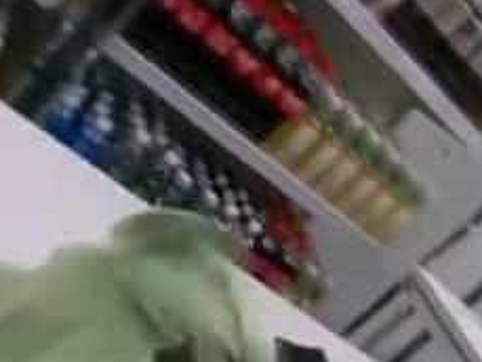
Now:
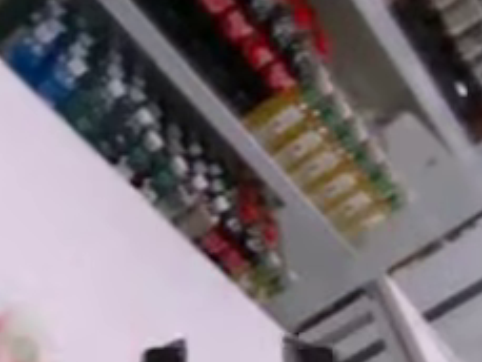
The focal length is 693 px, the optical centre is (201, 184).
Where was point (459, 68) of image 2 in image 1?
[456, 64]
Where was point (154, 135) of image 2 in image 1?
[183, 173]
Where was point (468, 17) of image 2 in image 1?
[456, 16]
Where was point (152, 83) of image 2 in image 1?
[174, 126]
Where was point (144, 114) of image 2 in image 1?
[171, 156]
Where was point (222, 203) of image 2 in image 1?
[254, 225]
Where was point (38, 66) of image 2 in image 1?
[70, 129]
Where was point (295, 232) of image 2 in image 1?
[327, 241]
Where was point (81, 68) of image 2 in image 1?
[106, 125]
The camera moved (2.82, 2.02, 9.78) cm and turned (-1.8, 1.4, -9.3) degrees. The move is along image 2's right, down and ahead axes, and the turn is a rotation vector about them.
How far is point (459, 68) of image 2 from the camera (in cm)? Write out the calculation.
In image 1: (456, 64)
Lens distortion: small
Corrected for the turn = (456, 64) rotated by (1.8, -1.4, 9.3) degrees = (456, 84)
Disparity in y = 84 - 68 = 16 px
Pixels from centre = 84 - 184 = -100 px
Depth = (focal length * move down - pixels from centre * move ahead) / disparity = (693 * 2.02 - (-100) * 9.78) / 16 = (1399.86 - (-978)) / 16 = 2377.86 / 16 = 148.6 cm
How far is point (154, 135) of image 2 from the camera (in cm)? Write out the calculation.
In image 1: (183, 173)
Lens distortion: small
Corrected for the turn = (183, 173) rotated by (1.8, -1.4, 9.3) degrees = (170, 147)
Disparity in x = 170 - 154 = 16 px
Pixels from centre = 170 - 201 = -31 px
Depth = (focal length * move right - pixels from centre * move ahead) / disparity = (693 * 2.82 - (-31) * 9.78) / 16 = (1954.26 - (-303.18)) / 16 = 2257.44 / 16 = 141.1 cm
